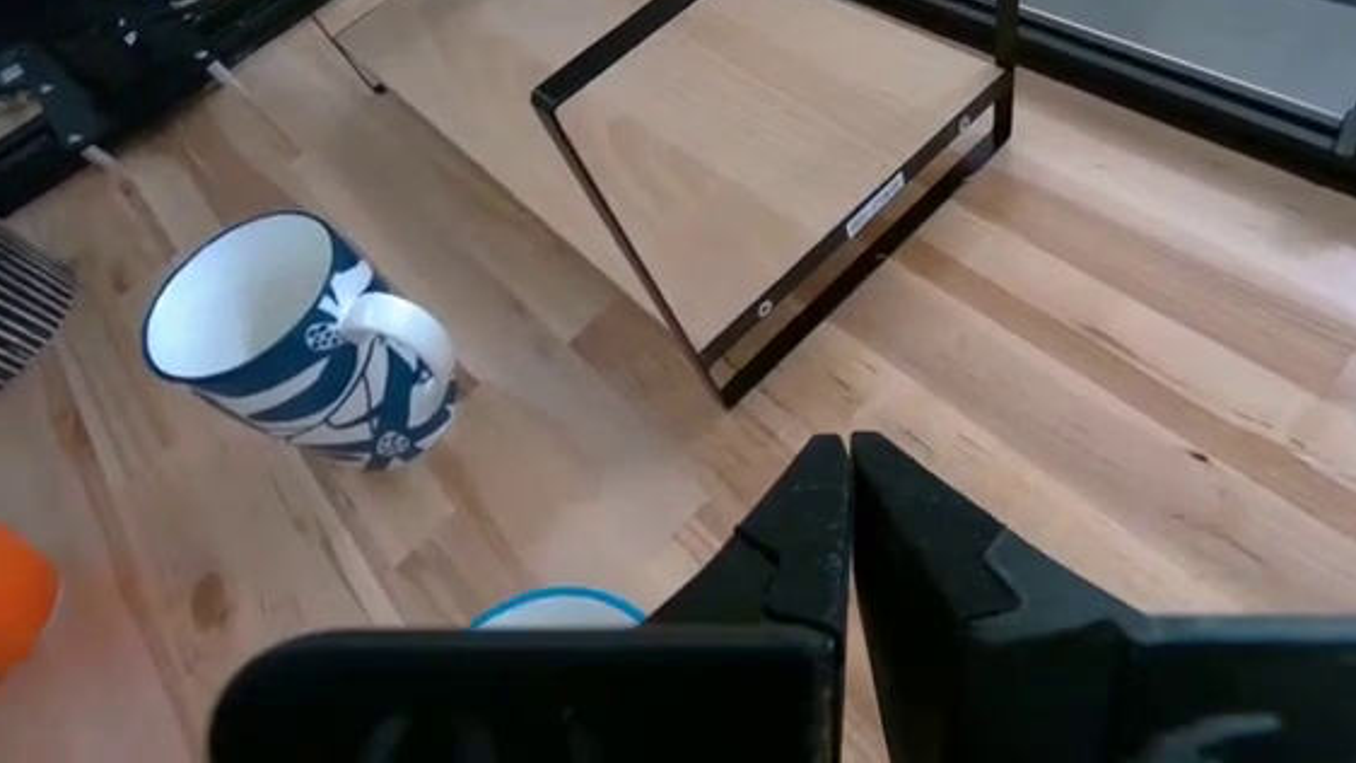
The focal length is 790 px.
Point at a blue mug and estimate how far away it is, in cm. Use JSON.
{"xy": [264, 360], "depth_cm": 28.7}
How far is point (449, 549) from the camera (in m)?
0.345
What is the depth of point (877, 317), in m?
0.360
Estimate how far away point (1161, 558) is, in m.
0.278
